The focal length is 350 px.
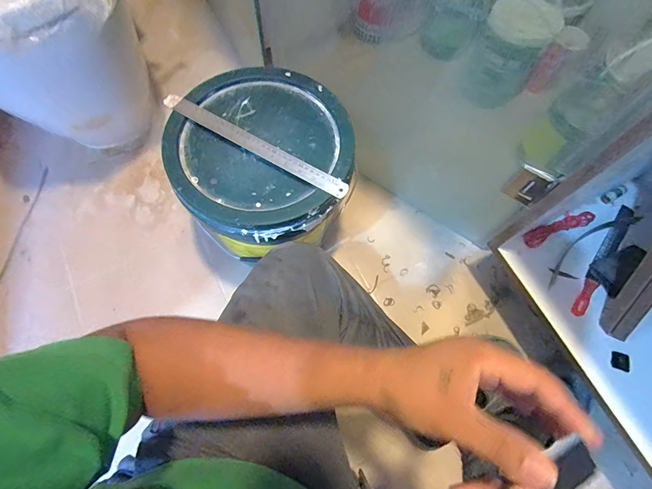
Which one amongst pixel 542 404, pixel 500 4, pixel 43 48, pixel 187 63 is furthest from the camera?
pixel 187 63

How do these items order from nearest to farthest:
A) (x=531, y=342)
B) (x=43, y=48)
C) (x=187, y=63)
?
(x=43, y=48), (x=531, y=342), (x=187, y=63)

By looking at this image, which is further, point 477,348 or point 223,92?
point 223,92

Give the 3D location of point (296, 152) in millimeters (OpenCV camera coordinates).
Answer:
(-49, -154, 583)

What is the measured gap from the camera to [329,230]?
854 mm

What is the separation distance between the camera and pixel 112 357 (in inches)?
11.04

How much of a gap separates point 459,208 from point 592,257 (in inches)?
11.86

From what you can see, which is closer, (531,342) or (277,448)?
(277,448)

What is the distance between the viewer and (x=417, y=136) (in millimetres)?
952

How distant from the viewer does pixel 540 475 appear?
0.199 metres

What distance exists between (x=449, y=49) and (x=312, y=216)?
2.314 feet

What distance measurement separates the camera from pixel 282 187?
0.554 m

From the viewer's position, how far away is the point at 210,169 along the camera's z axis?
1.865 ft

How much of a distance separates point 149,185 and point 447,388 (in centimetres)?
89.1

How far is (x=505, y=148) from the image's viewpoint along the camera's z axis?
910mm

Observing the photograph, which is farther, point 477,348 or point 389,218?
point 389,218

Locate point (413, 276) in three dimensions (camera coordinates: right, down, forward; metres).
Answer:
(0.212, 0.078, 0.847)

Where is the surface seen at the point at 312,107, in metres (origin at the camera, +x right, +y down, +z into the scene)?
(-0.024, -0.239, 0.610)

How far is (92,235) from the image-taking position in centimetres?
87.1

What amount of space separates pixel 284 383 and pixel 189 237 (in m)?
0.665

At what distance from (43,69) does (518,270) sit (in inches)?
37.55

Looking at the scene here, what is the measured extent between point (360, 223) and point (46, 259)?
30.83 inches

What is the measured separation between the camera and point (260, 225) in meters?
0.524
